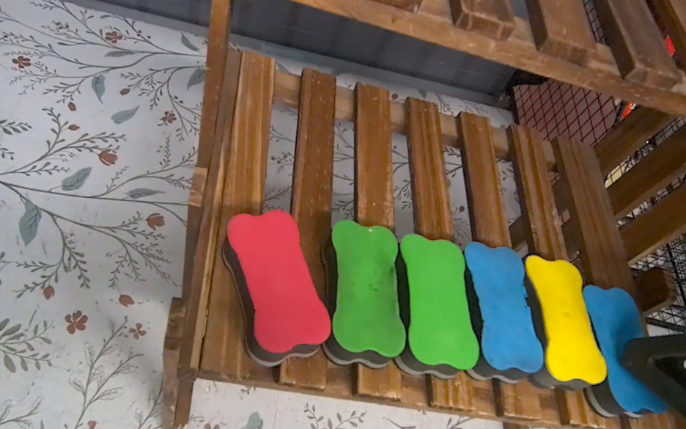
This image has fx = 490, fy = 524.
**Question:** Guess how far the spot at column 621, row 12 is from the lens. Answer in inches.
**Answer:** 10.1 in

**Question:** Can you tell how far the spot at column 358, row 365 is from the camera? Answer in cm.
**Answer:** 24.8 cm

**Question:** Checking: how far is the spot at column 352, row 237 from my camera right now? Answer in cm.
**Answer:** 26.3 cm

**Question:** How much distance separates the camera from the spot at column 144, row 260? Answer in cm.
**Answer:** 39.2 cm

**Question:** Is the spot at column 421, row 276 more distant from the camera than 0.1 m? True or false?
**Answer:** true

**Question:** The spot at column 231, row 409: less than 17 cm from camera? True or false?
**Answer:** false

